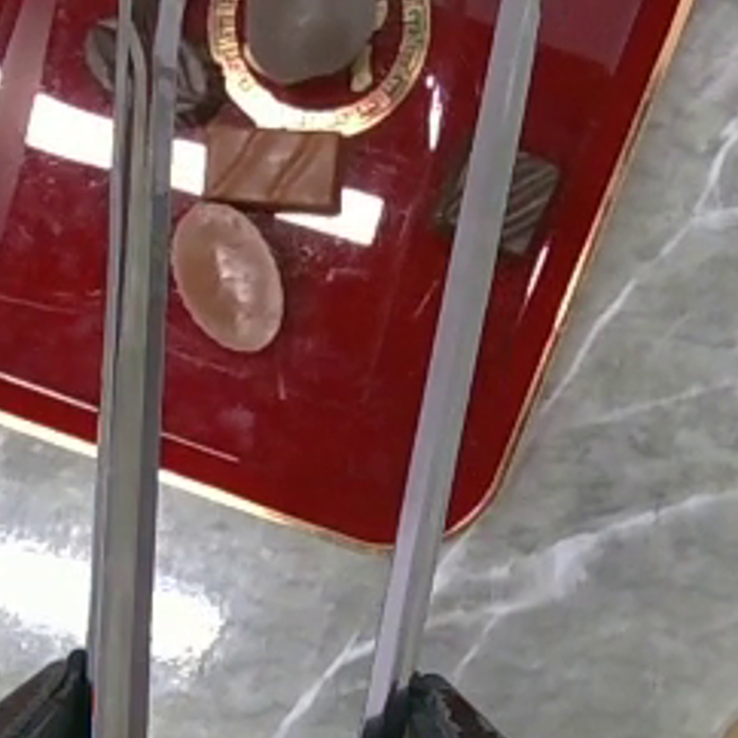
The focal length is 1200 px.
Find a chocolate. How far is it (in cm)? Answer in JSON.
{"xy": [227, 282], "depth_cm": 29.3}
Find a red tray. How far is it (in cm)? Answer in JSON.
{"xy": [294, 434], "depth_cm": 31.7}
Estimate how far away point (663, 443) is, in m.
0.317
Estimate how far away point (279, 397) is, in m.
0.316
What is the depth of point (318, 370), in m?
0.314
